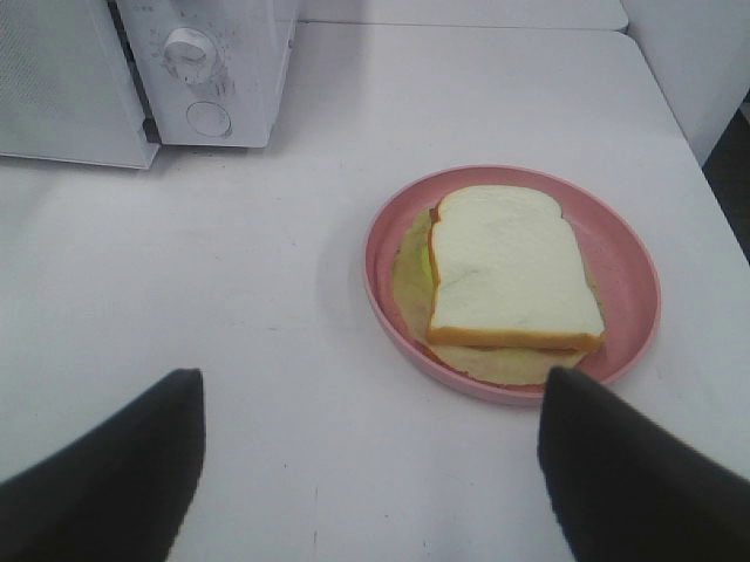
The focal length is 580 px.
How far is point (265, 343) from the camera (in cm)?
41.2
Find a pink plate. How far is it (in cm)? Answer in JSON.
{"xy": [618, 260], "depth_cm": 45.2}
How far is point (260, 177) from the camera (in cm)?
52.0
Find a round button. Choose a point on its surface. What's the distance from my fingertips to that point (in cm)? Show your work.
Where the fingertips would meet: at (375, 411), depth: about 12.0 cm
Round button: at (191, 55), depth: about 43.1 cm
Ahead = object depth - fingertip depth = 43.1 - 12.0 = 31.1 cm
Right of the fingertips: about -13.4 cm
Down from the fingertips: about -18.0 cm
Straight-line distance = sqrt(ahead^2 + right^2 + down^2) = sqrt(31.1^2 + (-13.4)^2 + (-18.0)^2) = 38.4 cm
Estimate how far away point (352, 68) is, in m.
0.634
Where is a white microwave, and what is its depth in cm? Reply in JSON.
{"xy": [108, 81], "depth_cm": 46.8}
